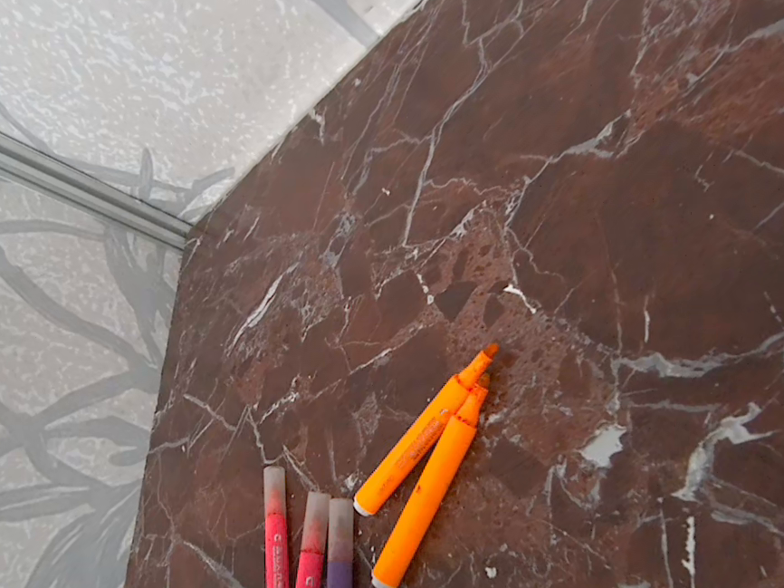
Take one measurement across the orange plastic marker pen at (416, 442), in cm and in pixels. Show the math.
Physical span ~ 12.1 cm
Edge pixels: (359, 512), (496, 345)
Span in the image = sqrt((496 - 359)**2 + (512 - 345)**2) = 216 px
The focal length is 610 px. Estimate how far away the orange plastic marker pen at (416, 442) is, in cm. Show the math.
Distance from the camera = focal length * physical span / span in the image = 610 * 12.1 / 216 = 34.2 cm
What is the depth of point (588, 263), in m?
0.297
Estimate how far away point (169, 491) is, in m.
0.617
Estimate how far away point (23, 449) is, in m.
0.676
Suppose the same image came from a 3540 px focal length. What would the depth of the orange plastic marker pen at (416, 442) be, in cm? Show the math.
Distance from the camera = focal length * physical span / span in the image = 3540 * 12.1 / 216 = 198.3 cm
